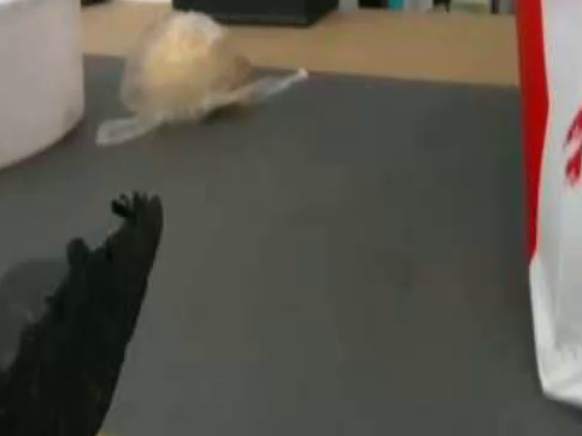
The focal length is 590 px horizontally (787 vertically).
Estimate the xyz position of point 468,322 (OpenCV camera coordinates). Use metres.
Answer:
(0.087, 0.039, 0.279)

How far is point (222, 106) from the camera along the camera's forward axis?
21.32 inches

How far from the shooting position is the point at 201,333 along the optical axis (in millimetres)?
298

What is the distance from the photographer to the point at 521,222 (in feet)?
1.122

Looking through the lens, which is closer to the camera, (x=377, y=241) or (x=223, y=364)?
(x=223, y=364)

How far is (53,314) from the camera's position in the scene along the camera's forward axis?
90 millimetres

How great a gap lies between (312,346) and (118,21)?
0.698 meters

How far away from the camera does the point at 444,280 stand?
0.306 m

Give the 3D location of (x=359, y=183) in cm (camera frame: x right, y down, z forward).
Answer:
(4.8, -1.7, 40.2)

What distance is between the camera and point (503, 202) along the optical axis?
361mm

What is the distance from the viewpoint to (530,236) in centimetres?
25.5

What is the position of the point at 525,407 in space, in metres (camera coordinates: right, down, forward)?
(0.098, 0.060, 0.235)

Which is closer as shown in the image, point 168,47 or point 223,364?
point 223,364

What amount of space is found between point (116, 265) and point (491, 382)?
18.9cm

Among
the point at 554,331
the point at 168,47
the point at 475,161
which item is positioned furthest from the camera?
the point at 168,47

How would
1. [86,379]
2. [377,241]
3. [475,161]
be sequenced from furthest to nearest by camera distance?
[475,161] → [377,241] → [86,379]

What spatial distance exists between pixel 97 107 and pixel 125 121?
0.059 m

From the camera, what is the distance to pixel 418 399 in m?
0.245

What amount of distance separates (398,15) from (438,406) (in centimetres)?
60.4

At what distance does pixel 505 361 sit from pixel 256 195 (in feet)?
0.648

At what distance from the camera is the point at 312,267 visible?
1.077 feet

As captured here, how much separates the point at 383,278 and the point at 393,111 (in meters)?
0.211

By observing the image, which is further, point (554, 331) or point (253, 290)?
point (253, 290)
